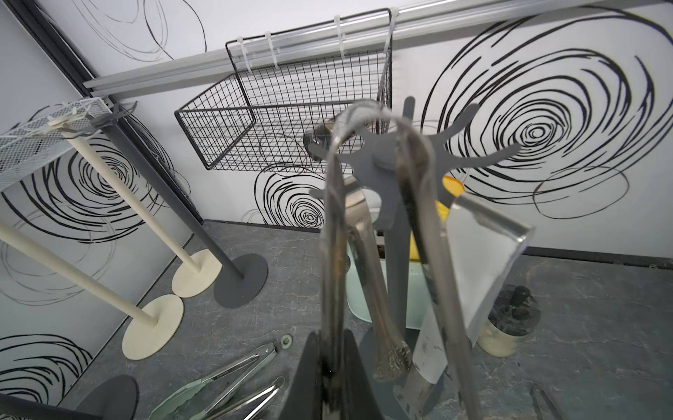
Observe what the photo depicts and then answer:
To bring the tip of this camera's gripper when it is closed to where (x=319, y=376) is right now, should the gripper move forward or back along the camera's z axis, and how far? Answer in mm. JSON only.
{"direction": "back", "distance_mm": 25}

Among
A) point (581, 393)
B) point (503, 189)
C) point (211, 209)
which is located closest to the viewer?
point (581, 393)

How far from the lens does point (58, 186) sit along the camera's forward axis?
517 millimetres

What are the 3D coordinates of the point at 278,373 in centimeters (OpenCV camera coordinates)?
(-9.3, 28.2, 43.2)

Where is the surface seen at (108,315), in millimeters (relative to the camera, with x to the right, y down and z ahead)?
(-571, 257, 608)

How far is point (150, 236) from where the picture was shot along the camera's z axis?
0.69 meters

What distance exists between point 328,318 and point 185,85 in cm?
59.2

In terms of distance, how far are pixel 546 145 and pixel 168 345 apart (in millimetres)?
812

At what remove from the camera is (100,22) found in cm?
45.8

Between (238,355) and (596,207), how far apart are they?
716 mm

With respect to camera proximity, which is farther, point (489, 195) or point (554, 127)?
point (489, 195)

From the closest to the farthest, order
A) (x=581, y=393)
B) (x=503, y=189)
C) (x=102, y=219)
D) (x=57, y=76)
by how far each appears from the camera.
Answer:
(x=581, y=393) < (x=503, y=189) < (x=57, y=76) < (x=102, y=219)

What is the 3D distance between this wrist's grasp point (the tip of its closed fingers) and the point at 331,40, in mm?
363

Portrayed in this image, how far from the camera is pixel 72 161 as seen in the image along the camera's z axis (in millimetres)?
535

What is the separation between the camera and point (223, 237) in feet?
2.35

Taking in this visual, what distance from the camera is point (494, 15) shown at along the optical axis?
10.80 inches

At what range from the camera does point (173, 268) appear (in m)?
0.67

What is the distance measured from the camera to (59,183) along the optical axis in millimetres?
518

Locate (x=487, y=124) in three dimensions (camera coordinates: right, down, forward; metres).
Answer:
(0.260, -0.131, 0.387)

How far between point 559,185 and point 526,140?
0.363 feet

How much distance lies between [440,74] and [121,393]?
793 mm

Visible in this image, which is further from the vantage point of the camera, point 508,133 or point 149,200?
point 149,200

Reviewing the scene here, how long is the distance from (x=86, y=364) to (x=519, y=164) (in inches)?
40.48

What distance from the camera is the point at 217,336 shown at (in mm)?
507

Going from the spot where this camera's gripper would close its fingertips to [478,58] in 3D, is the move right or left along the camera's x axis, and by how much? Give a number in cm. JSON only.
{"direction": "right", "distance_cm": 21.1}

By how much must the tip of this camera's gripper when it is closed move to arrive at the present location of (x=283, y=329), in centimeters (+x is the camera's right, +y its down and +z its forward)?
(-9.6, 18.3, 39.1)

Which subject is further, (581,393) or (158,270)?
(158,270)
